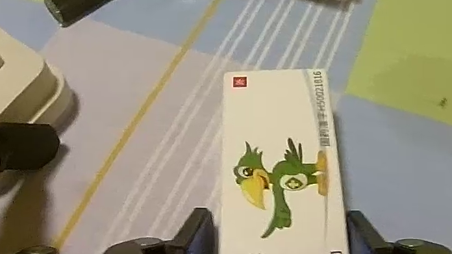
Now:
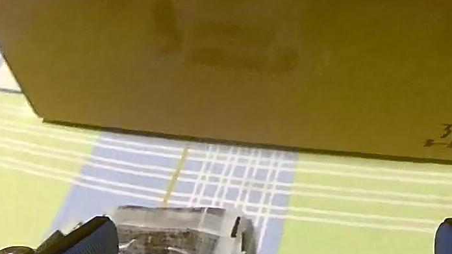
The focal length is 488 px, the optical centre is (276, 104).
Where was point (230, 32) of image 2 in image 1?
out of view
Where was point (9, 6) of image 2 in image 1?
out of view
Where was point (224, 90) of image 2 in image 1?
out of view
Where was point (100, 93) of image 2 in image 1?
out of view
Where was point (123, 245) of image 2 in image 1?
out of view
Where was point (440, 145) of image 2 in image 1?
out of view
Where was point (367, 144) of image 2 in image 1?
out of view
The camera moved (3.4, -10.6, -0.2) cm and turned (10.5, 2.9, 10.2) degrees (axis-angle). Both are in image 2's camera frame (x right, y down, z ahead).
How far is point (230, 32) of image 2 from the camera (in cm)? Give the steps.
Match in image 1: out of view, so can't triangulate
Estimated depth: about 24.8 cm
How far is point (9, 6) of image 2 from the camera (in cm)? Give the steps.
Match in image 1: out of view, so can't triangulate
Estimated depth: about 26.6 cm
